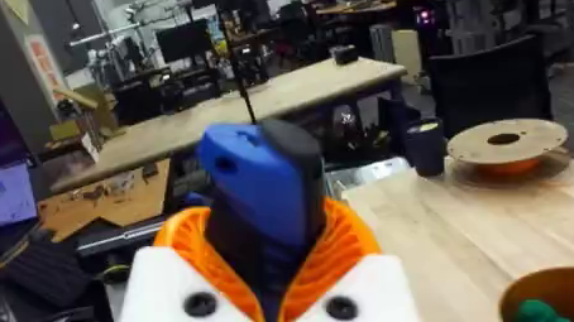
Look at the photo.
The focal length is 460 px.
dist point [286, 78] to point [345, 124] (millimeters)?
Around 504 millimeters.

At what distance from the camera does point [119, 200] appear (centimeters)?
Around 175.9 centimeters.

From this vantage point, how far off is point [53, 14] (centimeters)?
Around 490.8 centimeters.

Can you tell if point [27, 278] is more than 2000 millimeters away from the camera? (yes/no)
No.

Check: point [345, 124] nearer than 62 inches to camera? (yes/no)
No.

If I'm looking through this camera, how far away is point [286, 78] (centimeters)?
Around 314.1 centimeters.

